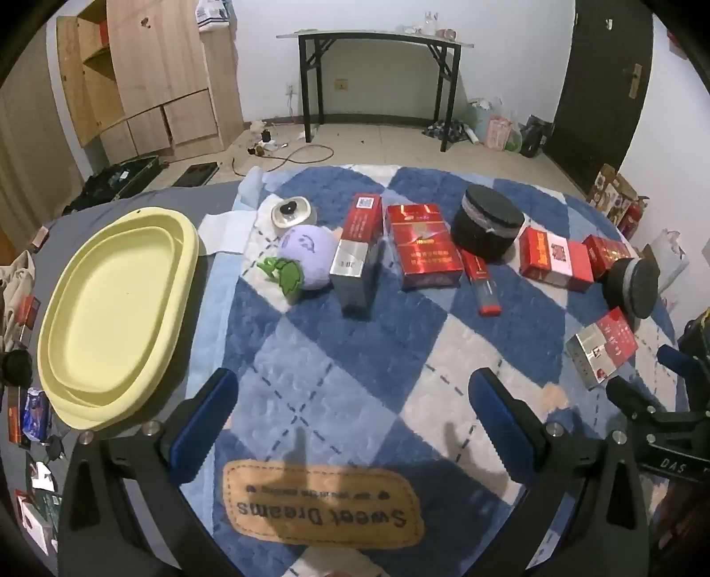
Between the surface at (x=291, y=202) and the surface at (x=180, y=122), the one that lies farther from the camera is the surface at (x=180, y=122).
Seen from the camera, of the surface at (x=266, y=140) and the surface at (x=550, y=292) the further one is the surface at (x=266, y=140).
Judging by eye, the surface at (x=328, y=148) is 1.39 metres from the camera.
